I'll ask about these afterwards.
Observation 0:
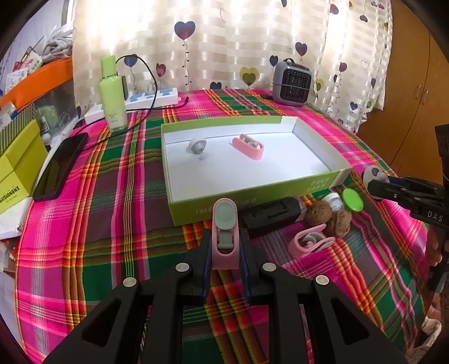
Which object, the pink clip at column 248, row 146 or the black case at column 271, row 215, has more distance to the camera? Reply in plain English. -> Between the pink clip at column 248, row 146 and the black case at column 271, row 215, the one lying at greater depth is the pink clip.
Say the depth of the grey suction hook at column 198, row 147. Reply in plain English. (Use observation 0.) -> The distance from the camera to the grey suction hook at column 198, row 147 is 221 mm.
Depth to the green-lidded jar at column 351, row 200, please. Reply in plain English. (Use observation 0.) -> Looking through the camera, the green-lidded jar at column 351, row 200 is about 159 mm away.
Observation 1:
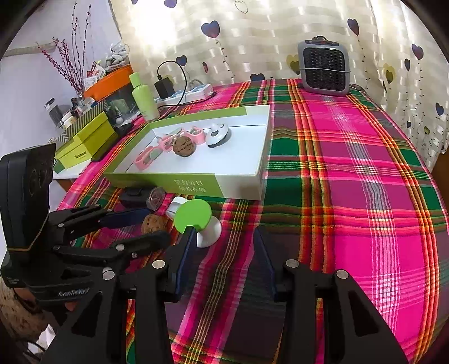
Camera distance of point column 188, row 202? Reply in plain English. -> The depth of point column 188, row 202 is 147 mm.
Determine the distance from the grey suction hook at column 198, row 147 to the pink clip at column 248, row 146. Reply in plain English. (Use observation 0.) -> Going straight from the grey suction hook at column 198, row 147 to the pink clip at column 248, row 146 covers 68 mm.
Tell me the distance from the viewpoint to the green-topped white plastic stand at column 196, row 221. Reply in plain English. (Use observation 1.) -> The green-topped white plastic stand at column 196, row 221 has a depth from the camera of 132 mm.
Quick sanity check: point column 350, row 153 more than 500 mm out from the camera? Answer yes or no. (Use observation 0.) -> No.
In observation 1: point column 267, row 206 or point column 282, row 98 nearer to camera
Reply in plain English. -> Point column 267, row 206 and point column 282, row 98 differ in depth, and the closer of them is point column 267, row 206.
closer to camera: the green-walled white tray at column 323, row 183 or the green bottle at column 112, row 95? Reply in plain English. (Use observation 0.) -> Looking at the green-walled white tray at column 323, row 183 and the green bottle at column 112, row 95, what sits nearer the lens is the green-walled white tray.
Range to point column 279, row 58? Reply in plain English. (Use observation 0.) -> The distance from the camera to point column 279, row 58 is 475 mm.
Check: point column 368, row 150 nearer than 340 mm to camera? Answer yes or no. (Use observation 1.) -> Yes.
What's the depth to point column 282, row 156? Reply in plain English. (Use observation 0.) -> The distance from the camera to point column 282, row 156 comes out to 248 mm.
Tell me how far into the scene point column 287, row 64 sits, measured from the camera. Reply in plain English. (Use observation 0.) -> The distance between the lens and point column 287, row 64 is 352 mm.
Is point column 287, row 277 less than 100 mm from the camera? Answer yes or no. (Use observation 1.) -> Yes.
